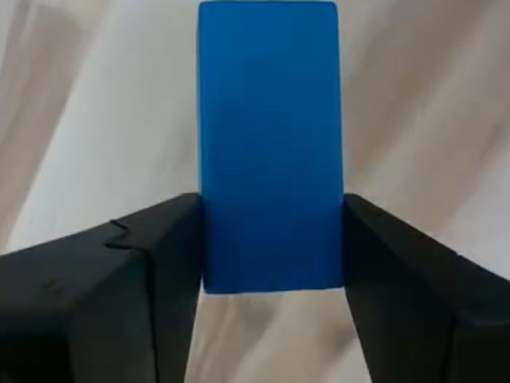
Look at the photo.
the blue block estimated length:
0.061 metres
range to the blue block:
0.103 metres
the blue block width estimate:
0.030 metres
